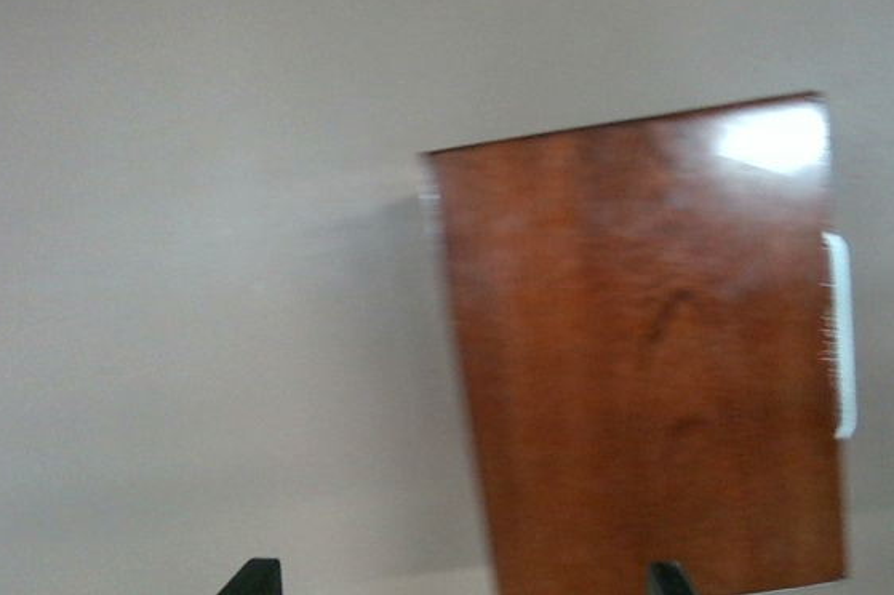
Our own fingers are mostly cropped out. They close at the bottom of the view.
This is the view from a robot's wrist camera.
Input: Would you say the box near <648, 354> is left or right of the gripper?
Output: Hmm, right.
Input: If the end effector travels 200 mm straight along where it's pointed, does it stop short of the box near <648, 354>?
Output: yes
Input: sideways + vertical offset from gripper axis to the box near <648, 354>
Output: It's 109 mm right and 43 mm up in the gripper's frame.
